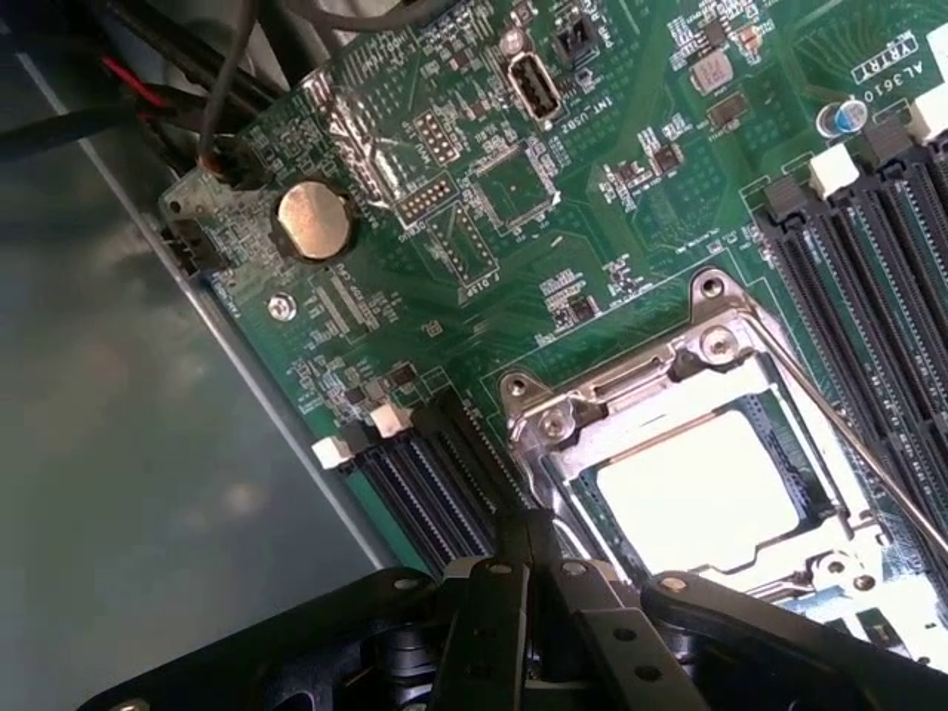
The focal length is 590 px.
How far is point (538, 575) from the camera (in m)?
0.117
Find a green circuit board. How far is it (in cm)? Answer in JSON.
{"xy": [593, 282], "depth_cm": 14.8}
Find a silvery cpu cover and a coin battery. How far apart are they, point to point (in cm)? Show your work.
Silvery cpu cover: pixel (639, 390), depth ~ 14.8 cm
Coin battery: pixel (316, 219), depth ~ 15.0 cm
Gap in the image plane ~ 9.3 cm
Depth gap = 15.0 - 14.8 = 0.2 cm
Distance = sqrt(gap in the image plane**2 + depth gap**2) = sqrt(9.3**2 + 0.2**2) = 9.3 cm
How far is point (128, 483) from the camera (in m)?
0.120
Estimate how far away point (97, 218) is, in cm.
14.6
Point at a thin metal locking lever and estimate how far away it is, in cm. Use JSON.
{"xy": [870, 464], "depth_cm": 14.6}
